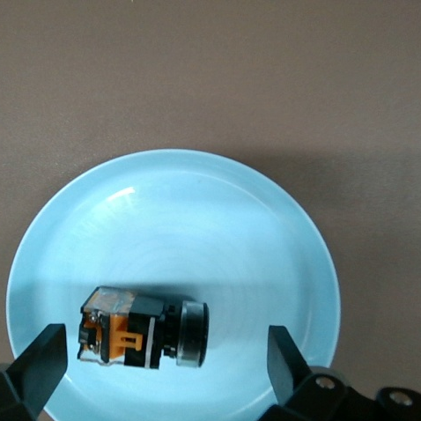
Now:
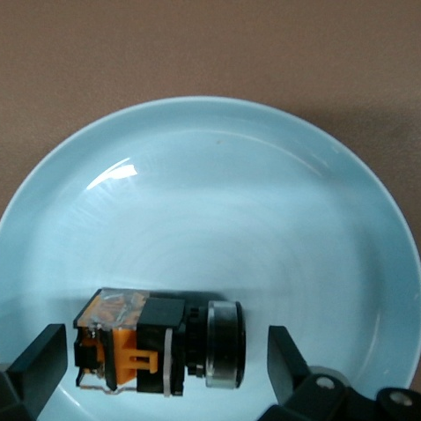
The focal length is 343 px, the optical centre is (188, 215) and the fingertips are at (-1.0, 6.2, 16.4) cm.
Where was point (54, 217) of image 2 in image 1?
[67, 228]
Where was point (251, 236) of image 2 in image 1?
[217, 252]
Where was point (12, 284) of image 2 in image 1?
[29, 278]
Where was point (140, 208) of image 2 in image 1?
[135, 225]
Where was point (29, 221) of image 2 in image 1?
[48, 230]
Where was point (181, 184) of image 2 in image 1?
[168, 210]
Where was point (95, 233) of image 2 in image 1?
[98, 242]
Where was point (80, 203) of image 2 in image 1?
[89, 219]
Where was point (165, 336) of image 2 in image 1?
[149, 323]
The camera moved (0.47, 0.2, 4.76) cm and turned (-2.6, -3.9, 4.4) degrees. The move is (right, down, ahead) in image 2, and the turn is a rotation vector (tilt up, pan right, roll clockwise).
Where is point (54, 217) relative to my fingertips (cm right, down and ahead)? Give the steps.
In image 1: (67, 228)
Lens distortion: small
With the camera's turn undone = (67, 228) rotated by (2.6, 3.9, -4.4) degrees = (94, 220)
Disparity in x = 94 - 54 = 40 px
Pixels from centre = 94 - 188 = -94 px
Depth = (focal length * move right - pixels from centre * move ahead) / disparity = (343 * 0.47 - (-94) * 4.76) / 40 = (161.21 - (-447.44)) / 40 = 608.65 / 40 = 15.2 cm
Right of the camera = (x - centre x) * depth / focal length = (54 - 188) * 15.2 / 343 = -5.9 cm
Down from the camera = (y - centre y) * depth / focal length = (217 - 215) * 15.2 / 343 = 0.1 cm
Offset = (right, down, depth) - fingertips = (-5.9, 0.1, 15.2) - (-1.0, 6.2, 16.4) = (-4.9, -6.1, -1.2) cm
Between the fingers? no
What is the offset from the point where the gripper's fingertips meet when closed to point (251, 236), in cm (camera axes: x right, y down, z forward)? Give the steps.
In image 1: (217, 252)
Lens distortion: small
With the camera's turn undone = (217, 252) rotated by (2.6, 3.9, -4.4) degrees = (243, 233)
Disparity in x = 243 - 251 = -8 px, too small to triangulate
Estimated depth: about 14.7 cm
Right of the camera = (x - centre x) * depth / focal length = (251 - 188) * 14.7 / 343 = 2.7 cm
Down from the camera = (y - centre y) * depth / focal length = (236 - 215) * 14.7 / 343 = 0.9 cm
Offset = (right, down, depth) - fingertips = (2.7, 0.9, 14.7) - (-1.0, 6.2, 16.4) = (3.7, -5.3, -1.7) cm
Between the fingers? no
